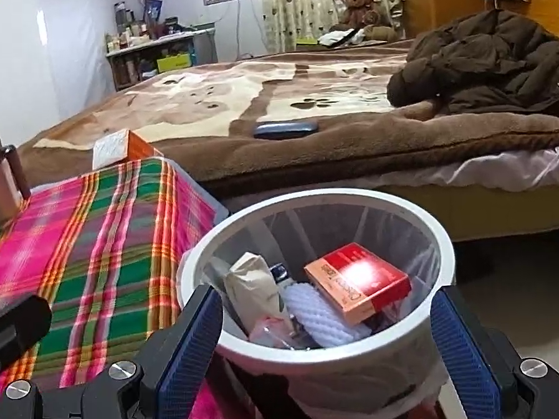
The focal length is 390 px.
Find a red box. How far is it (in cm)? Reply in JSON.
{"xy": [354, 279], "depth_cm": 32.4}
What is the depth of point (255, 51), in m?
2.704
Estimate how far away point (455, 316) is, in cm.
9.7
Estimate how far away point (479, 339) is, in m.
0.085
